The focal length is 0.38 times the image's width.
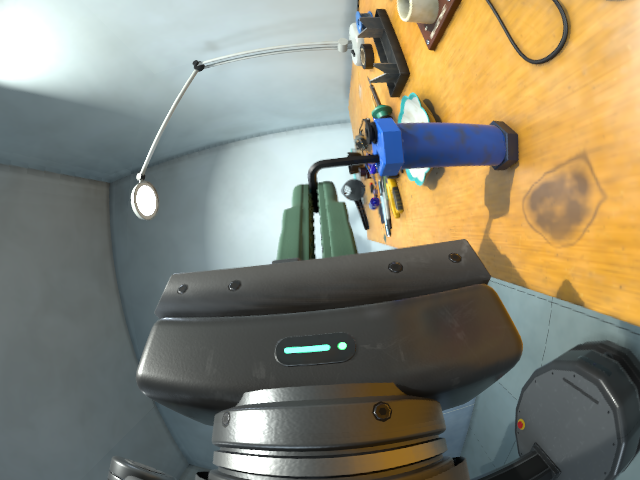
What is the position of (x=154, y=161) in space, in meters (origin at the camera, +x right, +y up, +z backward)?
(-1.051, 0.498, -1.259)

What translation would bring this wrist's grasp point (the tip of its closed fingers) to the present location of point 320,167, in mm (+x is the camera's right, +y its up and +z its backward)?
(3, 14, 17)

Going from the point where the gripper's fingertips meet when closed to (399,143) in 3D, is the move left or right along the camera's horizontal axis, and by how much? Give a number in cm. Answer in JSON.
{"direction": "right", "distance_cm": 4.7}

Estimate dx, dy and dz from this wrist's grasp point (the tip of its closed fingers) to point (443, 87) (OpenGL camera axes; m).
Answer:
(0.130, 0.128, -0.036)

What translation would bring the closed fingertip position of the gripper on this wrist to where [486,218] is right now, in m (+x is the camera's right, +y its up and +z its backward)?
(0.146, -0.011, -0.015)

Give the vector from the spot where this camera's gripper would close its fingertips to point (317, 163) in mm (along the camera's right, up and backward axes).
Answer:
(2, 17, 18)

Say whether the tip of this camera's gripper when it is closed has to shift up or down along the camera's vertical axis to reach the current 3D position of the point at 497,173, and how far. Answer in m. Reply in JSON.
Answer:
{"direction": "up", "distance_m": 0.022}

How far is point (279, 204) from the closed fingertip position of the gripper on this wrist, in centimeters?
114.0

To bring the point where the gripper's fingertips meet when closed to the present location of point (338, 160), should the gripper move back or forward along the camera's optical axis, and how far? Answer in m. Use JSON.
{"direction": "back", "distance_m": 0.019}

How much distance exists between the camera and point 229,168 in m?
1.280

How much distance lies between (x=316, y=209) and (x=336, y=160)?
3.6cm

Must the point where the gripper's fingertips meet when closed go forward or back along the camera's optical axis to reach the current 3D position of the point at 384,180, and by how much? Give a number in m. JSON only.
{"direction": "forward", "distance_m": 0.361}

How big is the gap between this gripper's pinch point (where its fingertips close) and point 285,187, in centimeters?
114.5

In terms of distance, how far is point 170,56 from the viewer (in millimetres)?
490

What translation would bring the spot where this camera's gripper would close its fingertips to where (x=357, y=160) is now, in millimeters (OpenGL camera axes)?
(26, 18, 20)

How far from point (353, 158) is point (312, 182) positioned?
0.029 metres

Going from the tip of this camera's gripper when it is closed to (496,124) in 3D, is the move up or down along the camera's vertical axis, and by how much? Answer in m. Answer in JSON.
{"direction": "up", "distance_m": 0.049}

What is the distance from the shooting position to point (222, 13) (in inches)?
15.49

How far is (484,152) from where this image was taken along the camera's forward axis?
12.3cm
